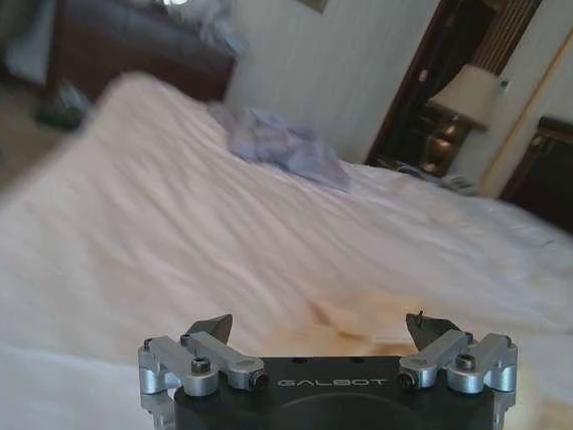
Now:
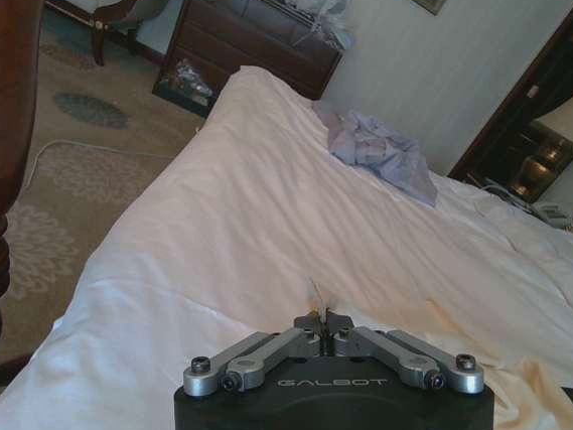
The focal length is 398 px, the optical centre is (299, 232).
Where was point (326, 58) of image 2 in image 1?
[222, 67]
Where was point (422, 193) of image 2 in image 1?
[334, 181]
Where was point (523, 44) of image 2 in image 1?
[406, 33]
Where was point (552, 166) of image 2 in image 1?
[452, 141]
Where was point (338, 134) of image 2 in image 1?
[237, 133]
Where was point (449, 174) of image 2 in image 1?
[362, 163]
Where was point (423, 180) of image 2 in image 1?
[334, 169]
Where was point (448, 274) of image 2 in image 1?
[369, 255]
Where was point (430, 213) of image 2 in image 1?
[344, 199]
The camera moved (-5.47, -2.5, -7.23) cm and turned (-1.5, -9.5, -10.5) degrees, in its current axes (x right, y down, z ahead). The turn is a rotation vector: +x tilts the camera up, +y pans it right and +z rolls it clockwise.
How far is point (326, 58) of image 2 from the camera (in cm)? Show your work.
Same point in image 1: (222, 67)
Lens distortion: small
With the camera's turn undone = (222, 67) rotated by (1.5, 9.5, 10.5) degrees = (320, 51)
Parallax in y = 51 - 58 = -7 px, too small to triangulate
Estimated depth ≈ 288.7 cm
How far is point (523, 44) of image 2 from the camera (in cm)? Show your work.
Same point in image 1: (406, 33)
Lens distortion: small
With the camera's turn undone = (406, 33) rotated by (1.5, 9.5, 10.5) degrees = (522, 36)
Parallax in y = 36 - 44 = -8 px, too small to triangulate
Estimated depth ≈ 333.1 cm
